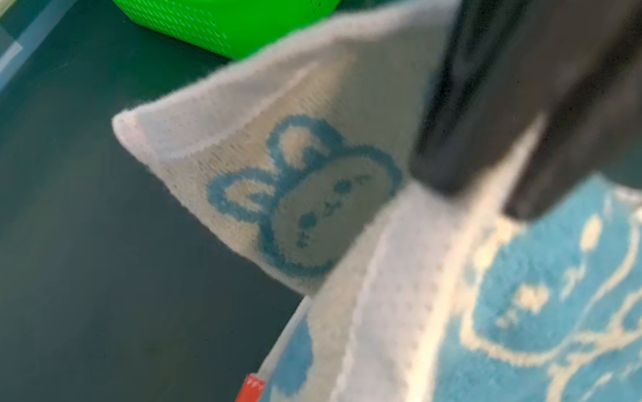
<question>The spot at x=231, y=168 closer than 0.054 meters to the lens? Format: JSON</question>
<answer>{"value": false}</answer>
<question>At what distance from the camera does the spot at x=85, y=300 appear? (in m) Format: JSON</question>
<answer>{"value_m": 0.301}</answer>
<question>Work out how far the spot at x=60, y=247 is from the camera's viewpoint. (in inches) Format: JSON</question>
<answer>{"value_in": 12.8}</answer>
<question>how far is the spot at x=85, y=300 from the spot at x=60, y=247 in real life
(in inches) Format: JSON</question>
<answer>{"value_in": 1.9}</answer>
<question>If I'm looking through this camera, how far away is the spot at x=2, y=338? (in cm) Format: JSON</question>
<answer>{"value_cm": 29.7}</answer>
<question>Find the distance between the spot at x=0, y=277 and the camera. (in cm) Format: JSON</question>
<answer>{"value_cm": 31.9}</answer>
